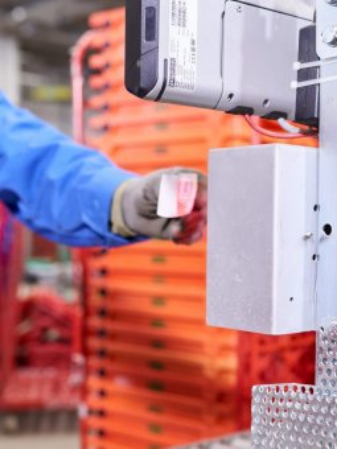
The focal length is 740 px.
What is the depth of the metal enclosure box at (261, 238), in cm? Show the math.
Opposite edges: (262, 144), (260, 333)
Actual size ≈ 32.5 cm
Apparent size = √((262 − 260)² + (333 − 144)²) = 189 px
Depth = focal length × actual size ÷ apparent size = 740 × 32.5 ÷ 189 = 127.2 cm
